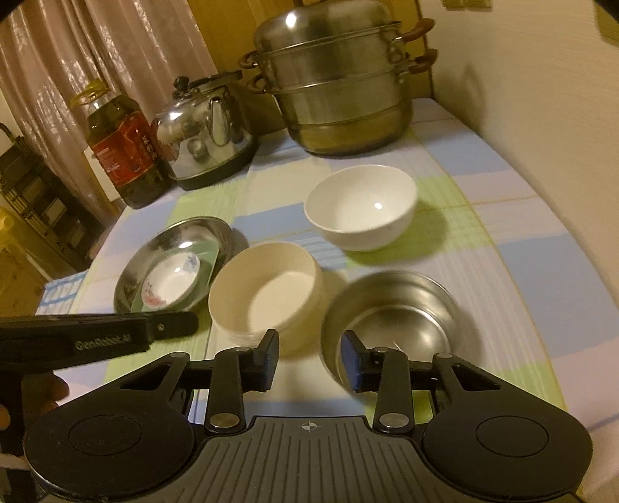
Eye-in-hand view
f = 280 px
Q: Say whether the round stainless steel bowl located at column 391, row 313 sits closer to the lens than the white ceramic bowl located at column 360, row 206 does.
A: yes
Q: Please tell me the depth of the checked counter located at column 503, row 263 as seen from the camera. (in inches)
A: 10.4in
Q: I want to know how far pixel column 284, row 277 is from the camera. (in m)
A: 0.345m
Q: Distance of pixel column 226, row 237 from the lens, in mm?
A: 394mm
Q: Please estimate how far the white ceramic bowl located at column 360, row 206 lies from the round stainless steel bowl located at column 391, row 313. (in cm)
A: 14.5cm
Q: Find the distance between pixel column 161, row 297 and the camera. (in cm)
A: 38.6cm
